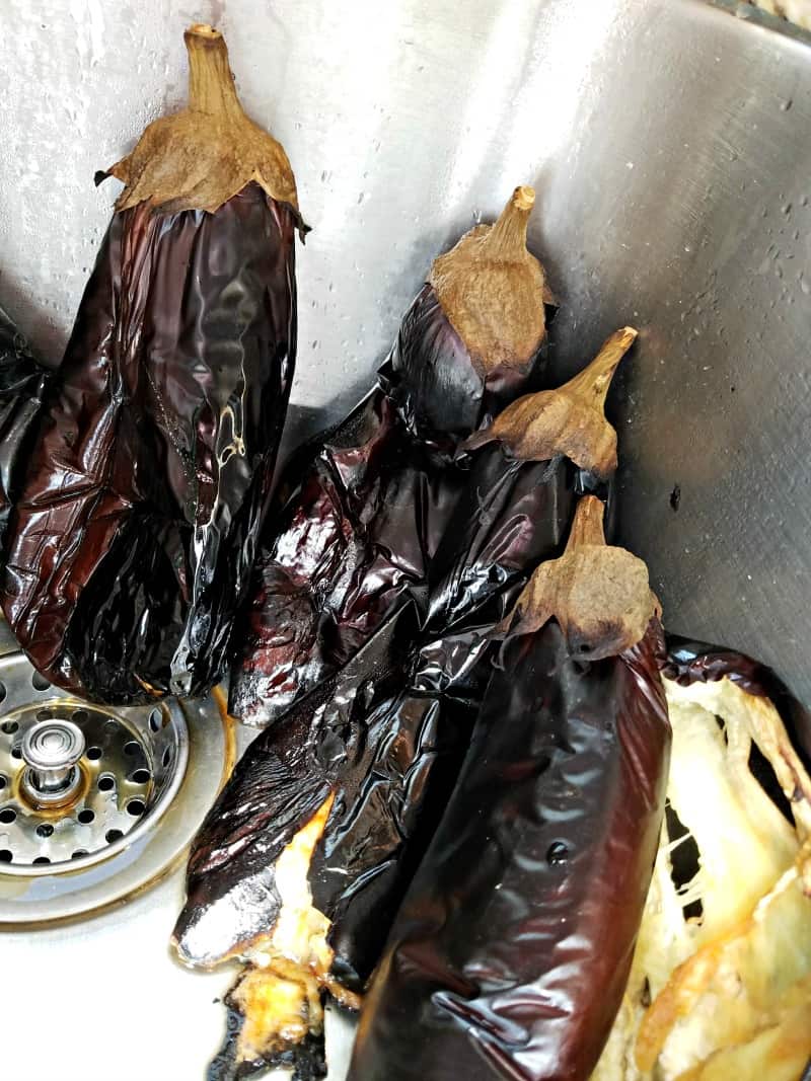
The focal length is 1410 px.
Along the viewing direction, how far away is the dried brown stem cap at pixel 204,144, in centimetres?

45.4 centimetres

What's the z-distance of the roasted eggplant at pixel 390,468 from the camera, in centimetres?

51.4 centimetres

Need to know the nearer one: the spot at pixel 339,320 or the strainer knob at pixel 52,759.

The strainer knob at pixel 52,759

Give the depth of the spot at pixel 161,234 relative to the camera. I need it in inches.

17.8 inches

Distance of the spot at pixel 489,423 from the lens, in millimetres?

493 millimetres

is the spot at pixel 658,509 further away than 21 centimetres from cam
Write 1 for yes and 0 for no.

1

